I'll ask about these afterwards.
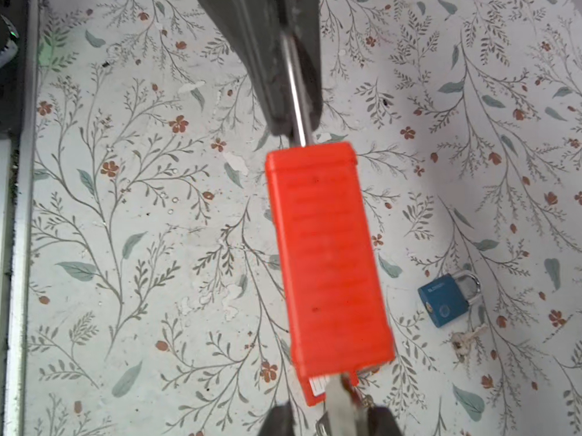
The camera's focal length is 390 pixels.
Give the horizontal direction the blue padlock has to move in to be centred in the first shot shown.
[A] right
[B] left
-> [B] left
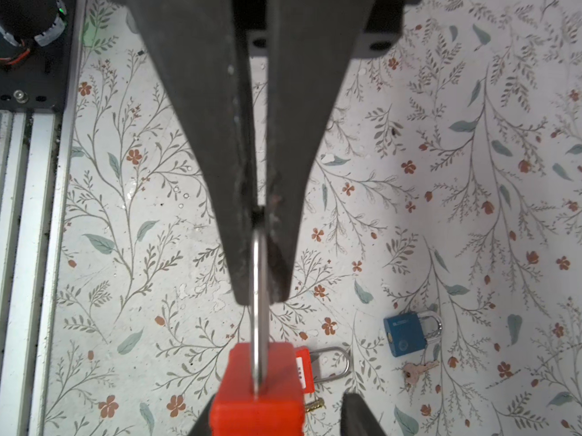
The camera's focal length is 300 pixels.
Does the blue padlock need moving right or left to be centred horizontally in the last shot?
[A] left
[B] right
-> [A] left
